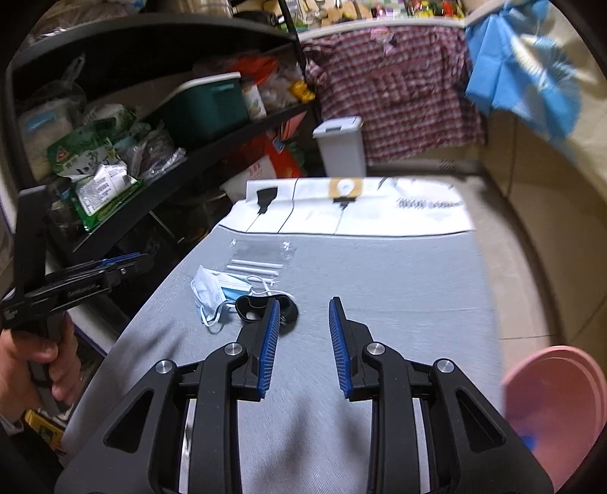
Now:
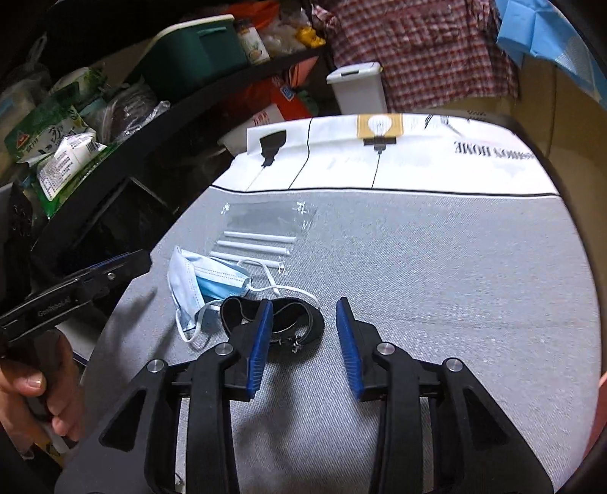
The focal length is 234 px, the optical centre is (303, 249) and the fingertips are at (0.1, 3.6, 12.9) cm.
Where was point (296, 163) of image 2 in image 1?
[283, 213]
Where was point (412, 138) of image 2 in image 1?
[367, 198]
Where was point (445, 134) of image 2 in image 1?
[391, 194]
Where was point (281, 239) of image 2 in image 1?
[272, 266]
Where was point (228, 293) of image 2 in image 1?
[240, 295]
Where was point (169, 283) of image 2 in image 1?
[195, 290]
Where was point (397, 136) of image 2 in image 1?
[356, 197]
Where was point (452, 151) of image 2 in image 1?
[394, 206]
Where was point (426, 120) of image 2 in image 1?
[379, 183]
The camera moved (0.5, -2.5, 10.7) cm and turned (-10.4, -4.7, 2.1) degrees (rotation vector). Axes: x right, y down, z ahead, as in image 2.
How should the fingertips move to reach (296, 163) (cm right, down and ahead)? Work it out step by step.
In image 1: (283, 213)
Lens distortion: small
With the camera's turn undone = (283, 213) rotated by (10.4, 4.7, -2.1) degrees = (300, 168)
Shift in y = 168 - 163 = 5 px, too small to triangulate
Estimated depth ≈ 29.5 cm
Right of the camera ≈ -1.0 cm
Down from the camera ≈ -11.4 cm
From the fingertips = (right, down, depth) - fingertips = (-1.0, -11.4, 29.5) - (0.1, 3.6, 12.9) = (-1.1, -15.0, 16.6) cm
Between the fingers? no
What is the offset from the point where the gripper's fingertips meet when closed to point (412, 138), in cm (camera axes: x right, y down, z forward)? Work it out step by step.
In image 1: (367, 198)
Lens distortion: too large to triangulate
Estimated depth ≈ 22.6 cm
Right of the camera ≈ 12.7 cm
Down from the camera ≈ -12.8 cm
From the fingertips = (right, down, depth) - fingertips = (12.7, -12.8, 22.6) - (0.1, 3.6, 12.9) = (12.6, -16.4, 9.7) cm
Between the fingers? no
